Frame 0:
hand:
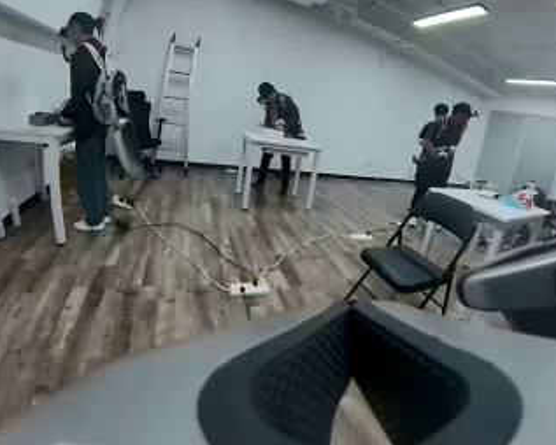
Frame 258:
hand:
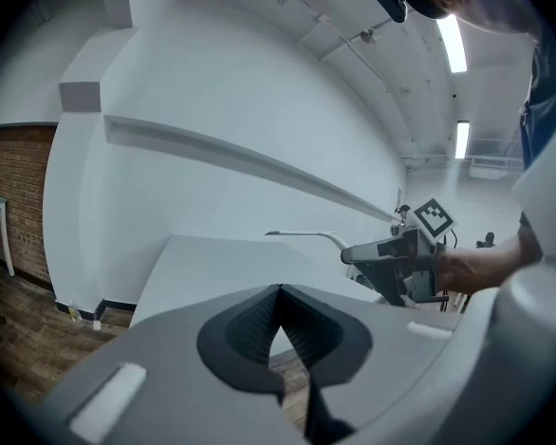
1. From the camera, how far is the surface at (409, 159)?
2.91 meters
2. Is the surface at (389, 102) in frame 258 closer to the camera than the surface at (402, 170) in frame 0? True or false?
true
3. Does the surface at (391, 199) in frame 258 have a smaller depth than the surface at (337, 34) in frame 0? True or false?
true
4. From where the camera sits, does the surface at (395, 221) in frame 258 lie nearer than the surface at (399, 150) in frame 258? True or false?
false
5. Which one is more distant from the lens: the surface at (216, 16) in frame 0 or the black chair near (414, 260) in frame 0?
the surface at (216, 16) in frame 0
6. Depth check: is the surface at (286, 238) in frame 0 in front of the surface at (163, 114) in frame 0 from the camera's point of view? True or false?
true
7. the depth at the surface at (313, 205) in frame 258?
1.60 meters
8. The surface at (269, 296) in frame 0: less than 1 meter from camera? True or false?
false
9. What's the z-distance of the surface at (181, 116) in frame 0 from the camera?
3.93 meters
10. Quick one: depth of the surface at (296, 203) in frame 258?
1.47 meters
